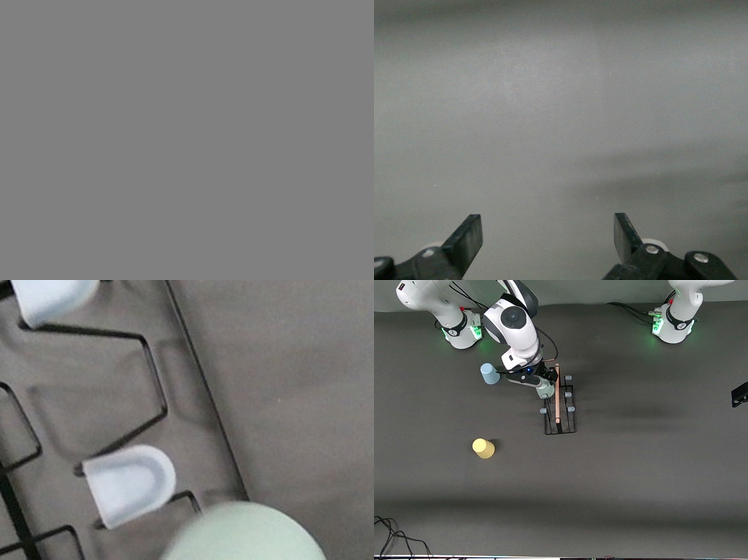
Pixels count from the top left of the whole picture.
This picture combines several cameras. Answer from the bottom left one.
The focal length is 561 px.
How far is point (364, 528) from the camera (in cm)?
31.5
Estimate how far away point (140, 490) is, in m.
0.160
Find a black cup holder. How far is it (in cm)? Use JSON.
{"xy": [64, 484], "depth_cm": 32.4}
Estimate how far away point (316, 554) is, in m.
0.218
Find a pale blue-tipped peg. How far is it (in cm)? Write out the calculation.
Position in the image: (126, 484)
Opposite edges: (93, 497), (174, 467)
Apparent size = √((174 − 93)² + (497 − 467)²) = 86 px
Real size ≈ 2.5 cm
Depth = focal length × real size ÷ apparent size = 561 × 2.5 ÷ 86 = 16.3 cm
